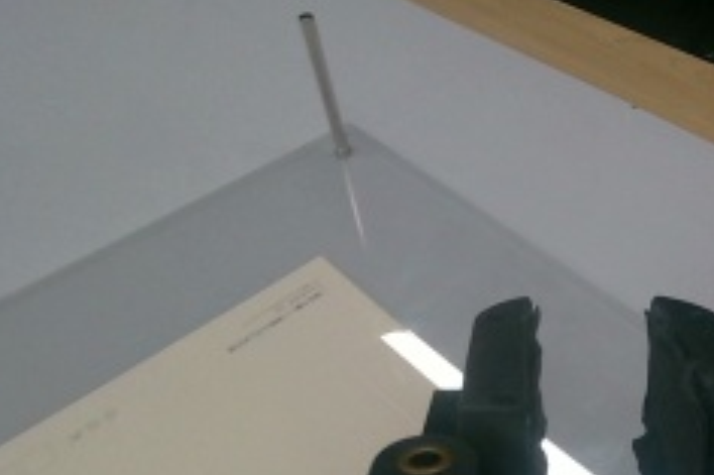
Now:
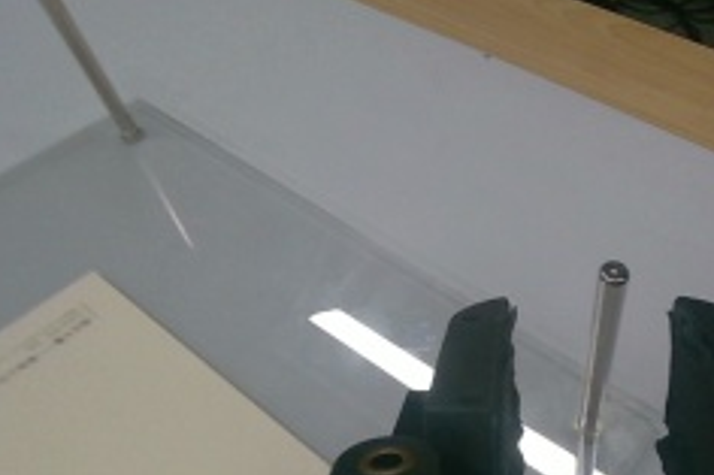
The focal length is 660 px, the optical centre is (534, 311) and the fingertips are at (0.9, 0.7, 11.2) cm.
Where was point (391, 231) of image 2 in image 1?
[558, 246]
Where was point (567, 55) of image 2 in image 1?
[697, 110]
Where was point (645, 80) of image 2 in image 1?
out of view
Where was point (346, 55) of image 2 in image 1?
[514, 98]
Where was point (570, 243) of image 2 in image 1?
[703, 269]
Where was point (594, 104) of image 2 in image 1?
out of view
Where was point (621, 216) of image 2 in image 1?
out of view
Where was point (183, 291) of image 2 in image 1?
[390, 279]
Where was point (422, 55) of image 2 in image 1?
[578, 102]
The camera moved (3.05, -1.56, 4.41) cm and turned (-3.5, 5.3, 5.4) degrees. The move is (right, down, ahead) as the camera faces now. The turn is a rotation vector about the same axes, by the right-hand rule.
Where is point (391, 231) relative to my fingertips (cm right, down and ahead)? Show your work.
Same point in image 1: (558, 246)
Lens distortion: small
With the camera's turn undone = (558, 246) rotated by (3.5, -5.3, -5.4) degrees = (489, 206)
Shift in x = 489 - 391 = 98 px
Pixels from centre = 489 - 534 = -45 px
Depth = (focal length × move right - pixels from centre × move ahead) / shift = (660 × 3.05 - (-45) × 4.41) / 98 = (2013 - (-198.45)) / 98 = 2211.45 / 98 = 22.6 cm
Right of the camera = (x - centre x) × depth / focal length = (391 - 534) × 22.6 / 660 = -4.9 cm
Down from the camera = (y - centre y) × depth / focal length = (231 - 311) × 22.6 / 660 = -2.7 cm
From the fingertips = (right, down, depth) - fingertips = (-4.9, -2.7, 22.6) - (0.9, 0.7, 11.2) = (-5.8, -3.4, 11.4) cm
Between the fingers? no
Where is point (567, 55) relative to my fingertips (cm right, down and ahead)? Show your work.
Same point in image 1: (697, 110)
Lens distortion: small
With the camera's turn undone = (697, 110) rotated by (3.5, -5.3, -5.4) degrees = (615, 57)
Shift in x = 615 - 567 = 48 px
Pixels from centre = 615 - 534 = 81 px
Depth = (focal length × move right - pixels from centre × move ahead) / shift = (660 × 3.05 - 81 × 4.41) / 48 = (2013 - 357.21) / 48 = 1655.79 / 48 = 34.5 cm
Right of the camera = (x - centre x) × depth / focal length = (567 - 534) × 34.5 / 660 = 1.7 cm
Down from the camera = (y - centre y) × depth / focal length = (55 - 311) × 34.5 / 660 = -13.4 cm
From the fingertips = (right, down, depth) - fingertips = (1.7, -13.4, 34.5) - (0.9, 0.7, 11.2) = (0.8, -14.1, 23.3) cm
Between the fingers? no
